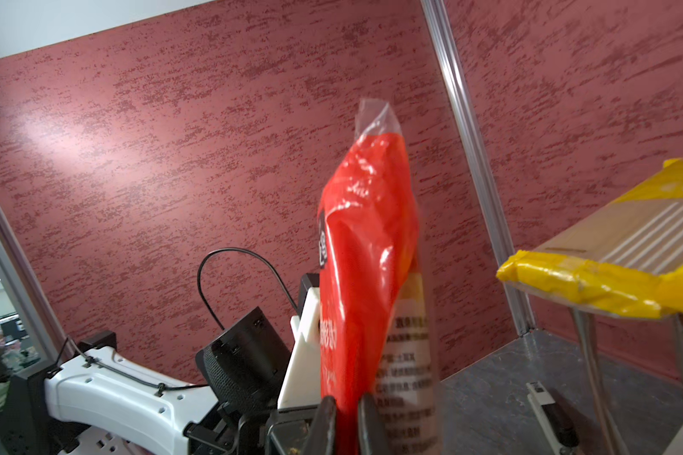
Would the jaws have to travel up or down in the wrist-cam image to be aimed directly at the long red spaghetti pack at pixel 374,339?
up
depth of the long red spaghetti pack at pixel 374,339
(Unit: centimetres)
8.8cm
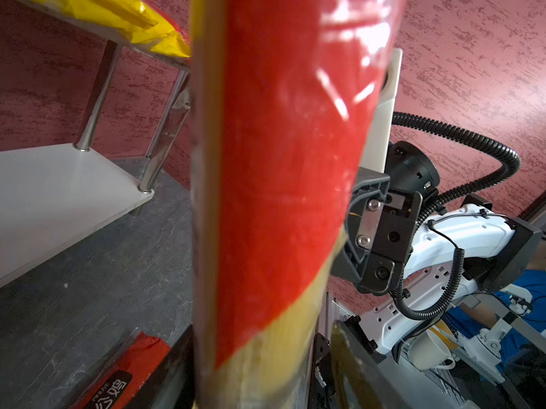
Would the jaws have to travel up or down in the wrist-cam image to be aimed directly at the red spaghetti pack at pixel 134,362?
down
depth of the red spaghetti pack at pixel 134,362
(Unit: centimetres)
28.9cm
